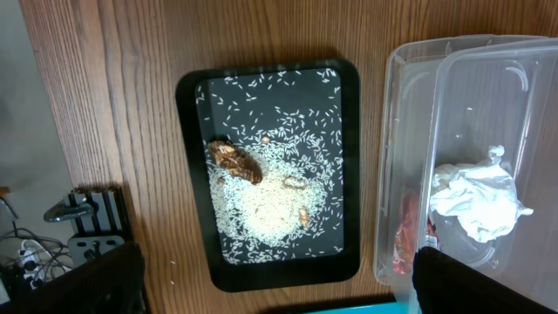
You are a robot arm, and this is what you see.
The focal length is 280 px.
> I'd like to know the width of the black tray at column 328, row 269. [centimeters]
Somewhere near 20 centimeters.
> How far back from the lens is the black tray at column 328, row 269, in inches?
I'd estimate 16 inches.
